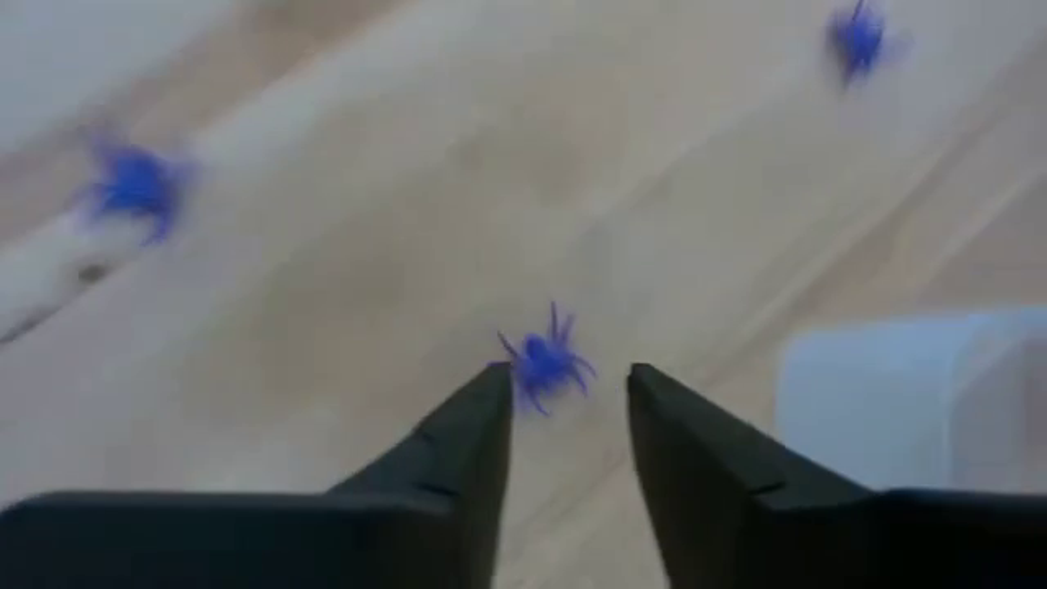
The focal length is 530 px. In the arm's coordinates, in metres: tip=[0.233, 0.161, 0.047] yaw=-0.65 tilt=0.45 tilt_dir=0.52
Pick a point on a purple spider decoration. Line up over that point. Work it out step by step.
Purple spider decoration: at (139, 188)
Going straight down, the gripper lands at: (527, 371)
Error right in the picture: about -0.108 m
Error up in the picture: about 0.051 m
Picture right, in the arm's axes = (cos(yaw), sin(yaw)) = (cos(-0.65), sin(-0.65)) = (0.796, -0.605)
Picture up, in the arm's axes = (-sin(yaw), cos(yaw)) = (0.605, 0.796)
Move = error right * picture right + error up * picture up = -0.108 * (0.796, -0.605) + 0.051 * (0.605, 0.796) = (-0.055, 0.106) m
Target = tip + move = (0.233, 0.161) + (-0.055, 0.106) = (0.178, 0.267) m
Length of the move = sqrt((-0.055)^2 + 0.106^2) = 0.119 m
Lined up to begin with (within 0.02 m)? 0.119 >= 0.02, so no
